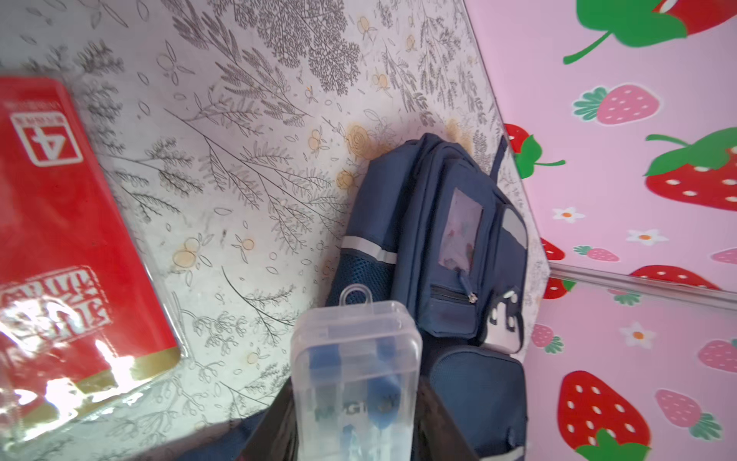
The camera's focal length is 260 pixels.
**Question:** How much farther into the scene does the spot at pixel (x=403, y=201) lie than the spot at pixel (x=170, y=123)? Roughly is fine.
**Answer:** 3 inches

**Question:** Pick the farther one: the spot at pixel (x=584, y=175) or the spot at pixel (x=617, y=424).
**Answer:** the spot at pixel (x=617, y=424)

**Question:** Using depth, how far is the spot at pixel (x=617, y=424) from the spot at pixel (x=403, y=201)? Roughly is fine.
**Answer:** 32 inches

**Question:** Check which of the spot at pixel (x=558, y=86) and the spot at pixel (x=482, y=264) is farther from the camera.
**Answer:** the spot at pixel (x=558, y=86)

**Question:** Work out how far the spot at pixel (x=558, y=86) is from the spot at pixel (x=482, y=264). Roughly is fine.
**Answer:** 12 inches

